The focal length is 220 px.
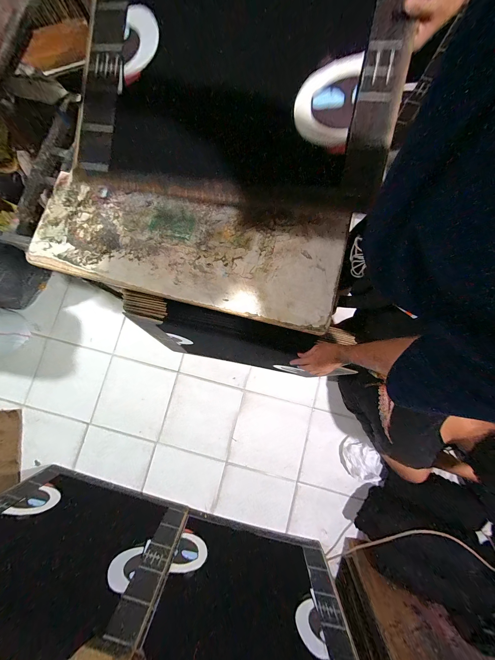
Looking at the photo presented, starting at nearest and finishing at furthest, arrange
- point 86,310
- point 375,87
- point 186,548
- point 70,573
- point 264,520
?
point 375,87 < point 70,573 < point 186,548 < point 264,520 < point 86,310

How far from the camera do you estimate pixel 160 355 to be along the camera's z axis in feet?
4.267

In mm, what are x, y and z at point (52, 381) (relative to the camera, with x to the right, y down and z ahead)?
(-1123, 298, 1270)

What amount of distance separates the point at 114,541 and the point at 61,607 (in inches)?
8.58

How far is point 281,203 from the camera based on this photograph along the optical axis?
1.902 ft

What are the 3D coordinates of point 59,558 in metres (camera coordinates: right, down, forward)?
(-0.748, 0.909, 0.877)

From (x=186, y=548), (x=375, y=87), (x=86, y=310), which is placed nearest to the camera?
(x=375, y=87)

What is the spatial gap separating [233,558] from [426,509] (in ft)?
3.202

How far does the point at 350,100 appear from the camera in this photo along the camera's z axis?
0.506 metres

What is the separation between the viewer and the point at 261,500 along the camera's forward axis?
1.192 metres

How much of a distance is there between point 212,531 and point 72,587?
577 mm

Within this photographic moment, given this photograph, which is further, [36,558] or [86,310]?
[86,310]

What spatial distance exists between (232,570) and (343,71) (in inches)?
71.15

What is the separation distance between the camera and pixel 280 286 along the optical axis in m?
0.560

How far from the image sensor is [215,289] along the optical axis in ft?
1.841

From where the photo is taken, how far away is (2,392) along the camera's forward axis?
1.242 meters

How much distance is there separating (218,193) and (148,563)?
52.75 inches

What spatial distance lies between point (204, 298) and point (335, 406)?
1065 mm

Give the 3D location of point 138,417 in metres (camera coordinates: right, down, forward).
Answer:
(-0.627, 0.502, 1.273)

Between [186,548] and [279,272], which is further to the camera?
[186,548]

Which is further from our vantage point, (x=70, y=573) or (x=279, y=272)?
(x=70, y=573)

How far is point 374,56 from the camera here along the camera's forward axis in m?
0.482

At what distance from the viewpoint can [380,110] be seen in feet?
1.622
